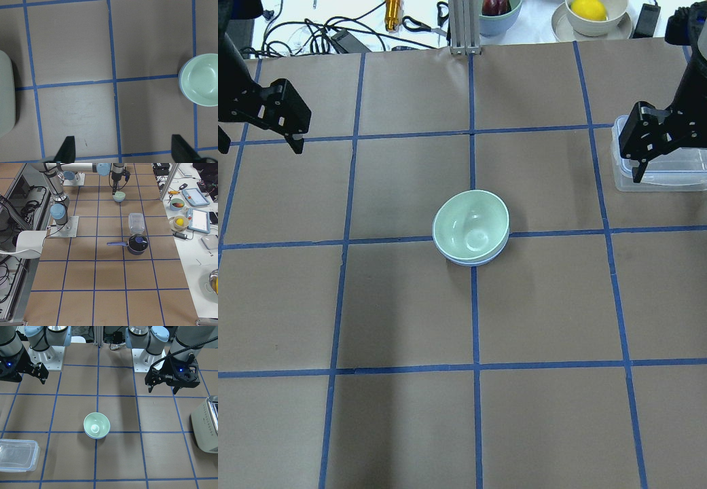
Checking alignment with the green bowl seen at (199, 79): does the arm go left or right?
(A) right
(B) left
A
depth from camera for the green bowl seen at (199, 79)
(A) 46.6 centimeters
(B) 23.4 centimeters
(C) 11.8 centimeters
A
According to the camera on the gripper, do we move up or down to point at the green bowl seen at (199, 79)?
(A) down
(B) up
B
